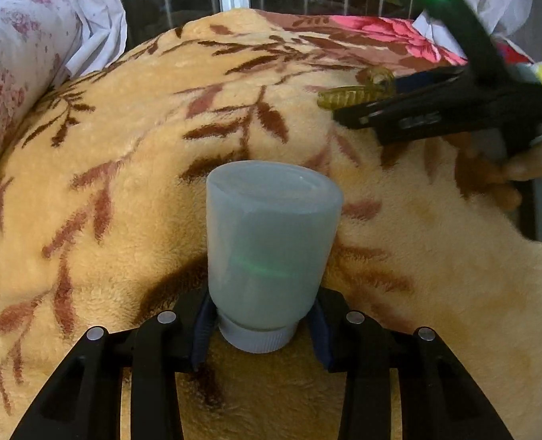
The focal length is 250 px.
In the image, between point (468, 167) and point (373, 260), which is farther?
point (468, 167)

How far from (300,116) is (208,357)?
0.17 metres

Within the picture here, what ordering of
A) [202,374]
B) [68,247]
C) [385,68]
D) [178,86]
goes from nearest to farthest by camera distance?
[202,374], [68,247], [178,86], [385,68]

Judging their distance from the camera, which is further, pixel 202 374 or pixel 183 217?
pixel 183 217

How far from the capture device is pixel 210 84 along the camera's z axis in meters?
0.21

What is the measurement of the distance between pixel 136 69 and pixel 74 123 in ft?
0.40

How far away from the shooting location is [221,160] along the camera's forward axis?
0.15 metres

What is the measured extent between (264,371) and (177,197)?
0.332 ft

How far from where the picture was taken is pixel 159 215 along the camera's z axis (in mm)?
127

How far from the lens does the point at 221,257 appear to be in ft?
0.24

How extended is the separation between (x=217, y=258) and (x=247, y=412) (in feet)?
0.21

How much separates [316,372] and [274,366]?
0.060ft

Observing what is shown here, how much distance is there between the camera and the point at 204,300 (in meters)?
0.09

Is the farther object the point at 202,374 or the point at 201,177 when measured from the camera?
the point at 201,177

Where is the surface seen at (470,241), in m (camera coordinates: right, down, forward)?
(0.134, 0.015, 0.124)

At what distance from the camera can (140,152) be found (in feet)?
0.50

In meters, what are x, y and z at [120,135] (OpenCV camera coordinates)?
(-0.125, -0.070, 0.168)

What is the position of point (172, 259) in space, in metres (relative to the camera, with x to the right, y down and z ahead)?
(-0.049, 0.020, 0.115)

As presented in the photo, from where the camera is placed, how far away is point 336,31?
1.073ft

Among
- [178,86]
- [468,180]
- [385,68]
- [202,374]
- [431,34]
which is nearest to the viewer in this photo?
[202,374]

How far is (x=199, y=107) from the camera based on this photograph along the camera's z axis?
18.2 cm

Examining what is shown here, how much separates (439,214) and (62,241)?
0.25 meters

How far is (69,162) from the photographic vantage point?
0.15 m
